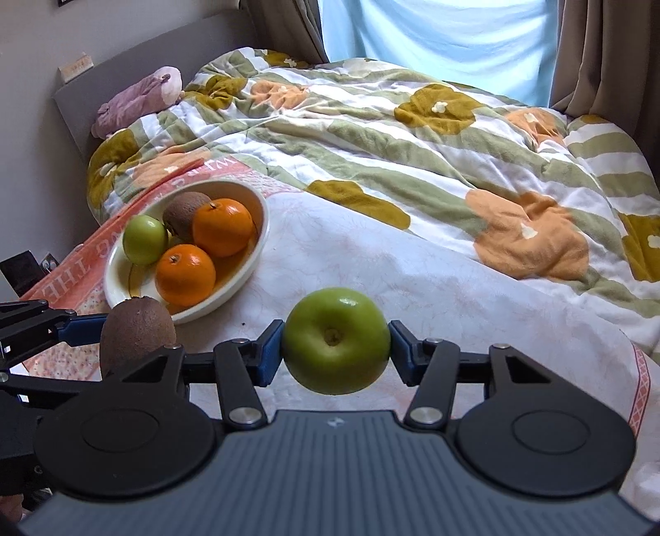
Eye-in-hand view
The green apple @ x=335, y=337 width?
44 millimeters
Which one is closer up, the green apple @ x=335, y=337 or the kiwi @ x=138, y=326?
the green apple
